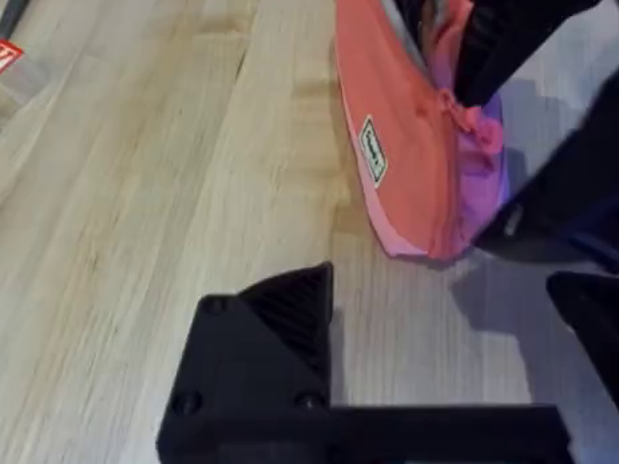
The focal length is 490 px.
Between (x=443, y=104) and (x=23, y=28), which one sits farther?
(x=23, y=28)

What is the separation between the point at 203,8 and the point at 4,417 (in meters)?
0.322

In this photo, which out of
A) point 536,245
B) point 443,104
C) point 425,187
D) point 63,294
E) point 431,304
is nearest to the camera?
point 536,245

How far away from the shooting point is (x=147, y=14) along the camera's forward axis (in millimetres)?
411

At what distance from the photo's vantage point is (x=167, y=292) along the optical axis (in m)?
0.302

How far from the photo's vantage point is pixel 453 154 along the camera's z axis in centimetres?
22.4

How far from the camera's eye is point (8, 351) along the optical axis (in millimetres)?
304

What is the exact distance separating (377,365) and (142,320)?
0.467 feet

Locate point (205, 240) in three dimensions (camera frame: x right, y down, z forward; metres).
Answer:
(-0.066, 0.005, 0.313)

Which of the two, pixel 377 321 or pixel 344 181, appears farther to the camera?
pixel 344 181

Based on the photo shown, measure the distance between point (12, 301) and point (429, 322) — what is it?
10.17 inches

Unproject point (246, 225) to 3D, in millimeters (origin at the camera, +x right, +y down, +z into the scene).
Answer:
(-40, -4, 313)

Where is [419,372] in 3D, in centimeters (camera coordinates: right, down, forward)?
(5.9, 7.5, 25.7)

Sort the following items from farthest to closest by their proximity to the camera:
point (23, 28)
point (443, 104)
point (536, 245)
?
point (23, 28) → point (443, 104) → point (536, 245)

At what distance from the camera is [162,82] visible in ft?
1.234

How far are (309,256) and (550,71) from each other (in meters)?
0.207

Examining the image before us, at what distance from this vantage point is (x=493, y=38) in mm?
221

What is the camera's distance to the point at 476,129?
0.716 ft

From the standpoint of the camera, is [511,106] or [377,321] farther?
[511,106]

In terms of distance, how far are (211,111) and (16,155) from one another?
0.146 meters

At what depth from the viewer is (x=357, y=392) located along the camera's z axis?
0.847 ft

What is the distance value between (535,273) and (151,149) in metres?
0.265

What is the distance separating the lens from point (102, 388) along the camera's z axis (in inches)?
11.17
